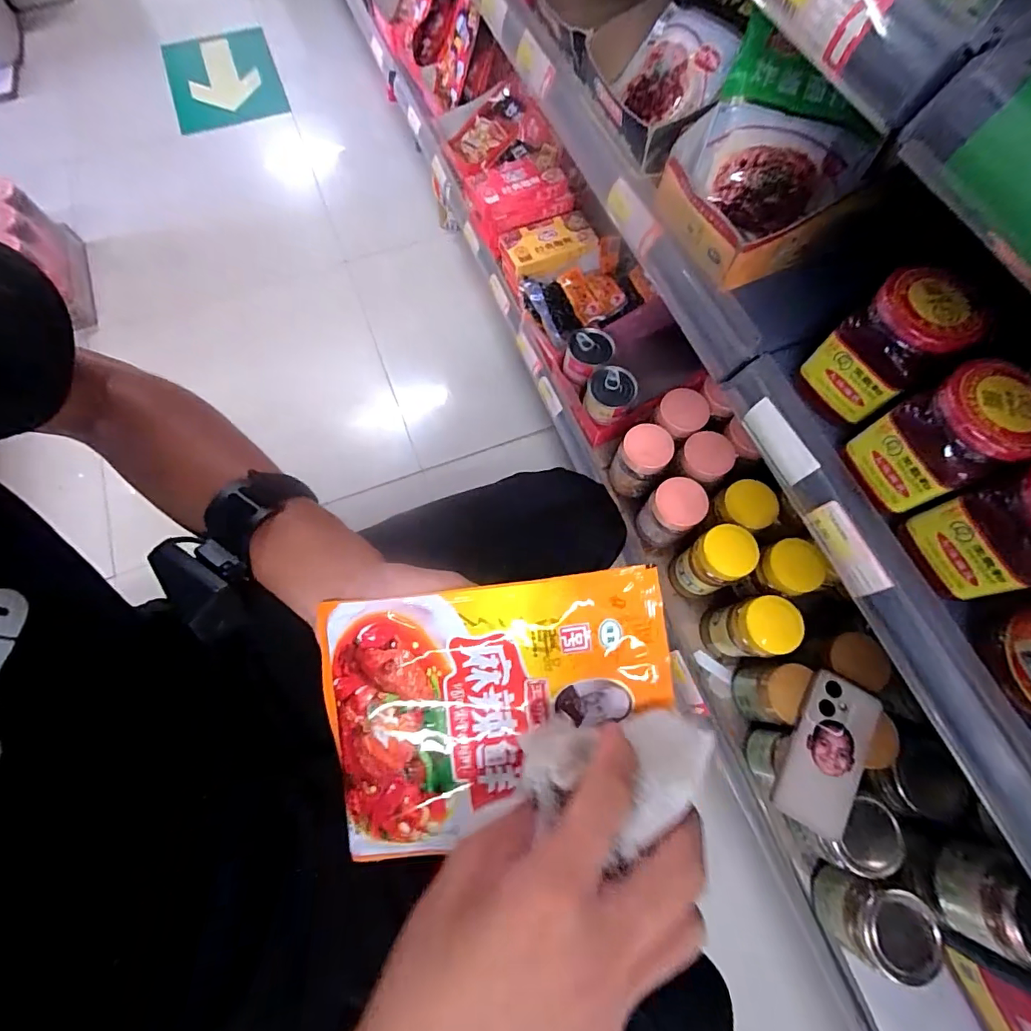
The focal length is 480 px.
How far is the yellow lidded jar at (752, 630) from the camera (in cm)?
60.6
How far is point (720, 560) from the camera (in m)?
0.61
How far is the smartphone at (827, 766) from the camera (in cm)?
54.1
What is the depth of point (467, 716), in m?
0.24
